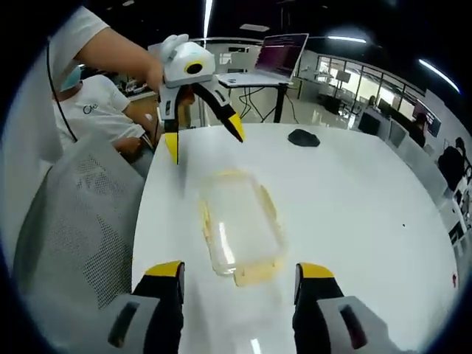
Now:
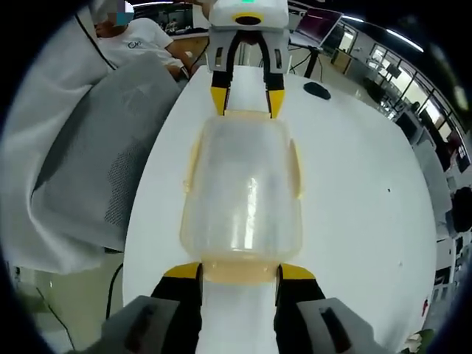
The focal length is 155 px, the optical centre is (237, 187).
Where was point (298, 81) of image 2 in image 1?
[278, 133]
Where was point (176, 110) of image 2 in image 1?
[143, 222]
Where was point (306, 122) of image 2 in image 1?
[312, 195]
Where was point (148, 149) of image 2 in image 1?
[126, 285]
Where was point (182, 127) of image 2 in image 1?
[159, 255]
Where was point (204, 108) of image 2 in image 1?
[180, 216]
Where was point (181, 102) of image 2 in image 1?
[146, 207]
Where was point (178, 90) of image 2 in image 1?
[139, 183]
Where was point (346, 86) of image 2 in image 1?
[305, 112]
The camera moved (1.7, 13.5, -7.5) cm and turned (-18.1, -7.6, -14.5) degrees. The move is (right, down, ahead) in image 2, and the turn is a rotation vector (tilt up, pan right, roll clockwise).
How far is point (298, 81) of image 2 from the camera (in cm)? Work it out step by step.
Match in image 1: (278, 133)
Lens distortion: too large to triangulate
Depth by eye ≈ 44.5 cm
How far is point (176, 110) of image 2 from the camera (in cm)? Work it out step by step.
Match in image 1: (143, 222)
Lens distortion: too large to triangulate
Depth by eye ≈ 32.4 cm
